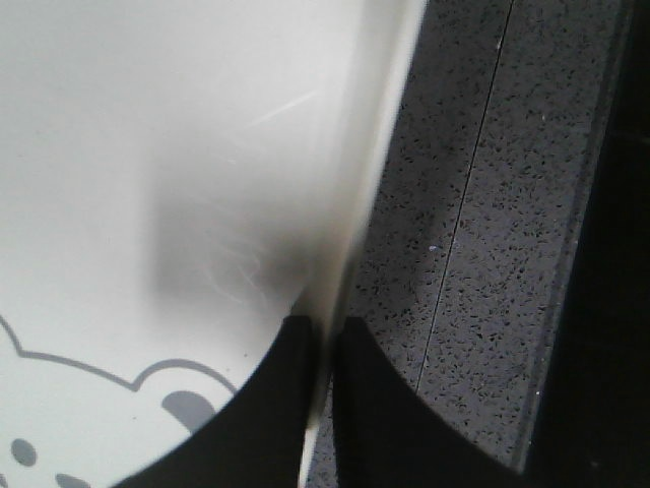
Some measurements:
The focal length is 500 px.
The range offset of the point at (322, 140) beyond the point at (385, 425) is 2.3 inches.
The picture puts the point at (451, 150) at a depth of 9.8 inches.
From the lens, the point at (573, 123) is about 9.7 inches away.
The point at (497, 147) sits 9.8 inches from the camera.
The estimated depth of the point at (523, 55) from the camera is 9.7 inches.
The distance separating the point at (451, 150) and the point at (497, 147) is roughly 0.9 inches.
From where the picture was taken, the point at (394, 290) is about 9.8 inches away.
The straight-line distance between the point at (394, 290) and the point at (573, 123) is 4.6 inches.
